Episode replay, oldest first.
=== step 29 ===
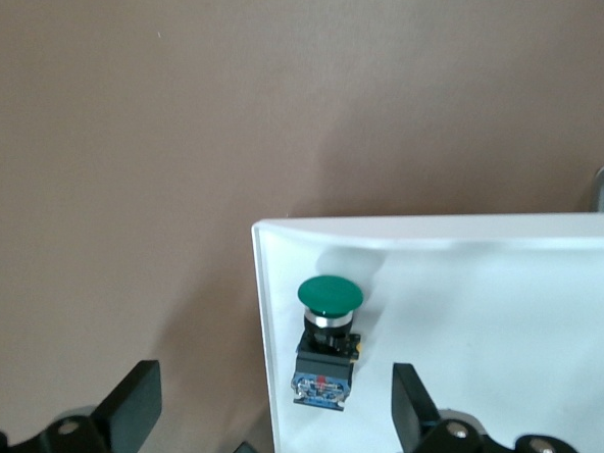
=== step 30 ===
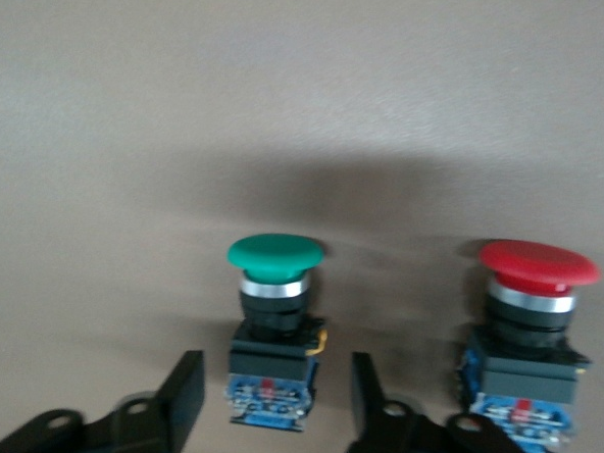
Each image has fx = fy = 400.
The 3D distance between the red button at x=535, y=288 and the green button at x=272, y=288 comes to 10 cm.
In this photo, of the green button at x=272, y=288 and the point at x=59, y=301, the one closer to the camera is the green button at x=272, y=288.
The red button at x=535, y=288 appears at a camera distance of 14 cm.
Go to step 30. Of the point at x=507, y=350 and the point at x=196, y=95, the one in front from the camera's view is the point at x=507, y=350.
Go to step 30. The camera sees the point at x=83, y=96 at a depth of 18 cm.
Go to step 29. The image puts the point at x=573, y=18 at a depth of 25 cm.
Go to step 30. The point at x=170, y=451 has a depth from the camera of 12 cm.
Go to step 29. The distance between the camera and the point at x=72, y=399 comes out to 41 cm.
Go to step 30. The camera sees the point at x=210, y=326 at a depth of 19 cm.
